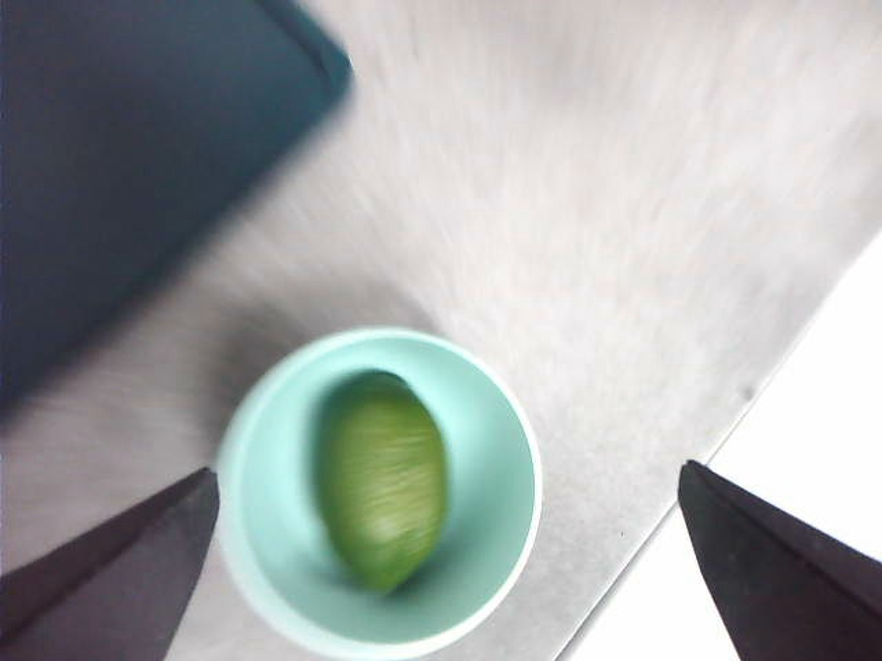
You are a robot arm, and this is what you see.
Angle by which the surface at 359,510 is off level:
20°
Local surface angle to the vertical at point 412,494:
80°
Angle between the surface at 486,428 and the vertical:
33°
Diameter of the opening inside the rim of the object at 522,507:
112 millimetres
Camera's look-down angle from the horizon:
77°
